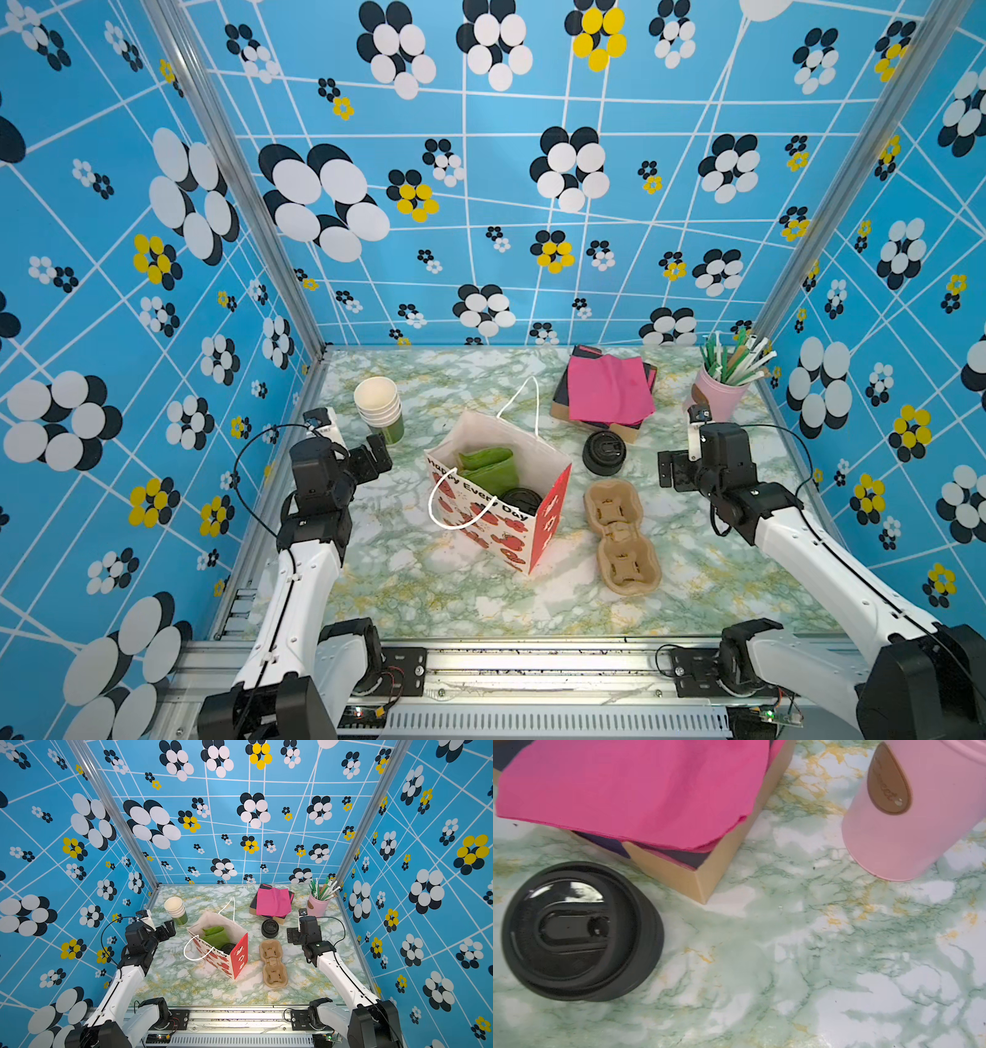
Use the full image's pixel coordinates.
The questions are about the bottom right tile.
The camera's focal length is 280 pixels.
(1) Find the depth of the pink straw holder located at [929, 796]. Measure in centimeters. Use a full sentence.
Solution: Along the camera's viewing axis, the pink straw holder located at [929, 796] is 18.1 centimeters out.
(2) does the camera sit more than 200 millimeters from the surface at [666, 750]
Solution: Yes
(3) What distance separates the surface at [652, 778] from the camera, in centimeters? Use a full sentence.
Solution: The camera sees the surface at [652, 778] at a depth of 24.0 centimeters.
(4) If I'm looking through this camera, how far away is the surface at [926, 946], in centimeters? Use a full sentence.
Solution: The surface at [926, 946] has a depth from the camera of 23.9 centimeters.
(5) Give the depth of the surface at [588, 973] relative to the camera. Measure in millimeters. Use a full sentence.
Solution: The estimated depth of the surface at [588, 973] from the camera is 185 millimeters.
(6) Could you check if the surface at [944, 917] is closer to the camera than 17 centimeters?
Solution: No
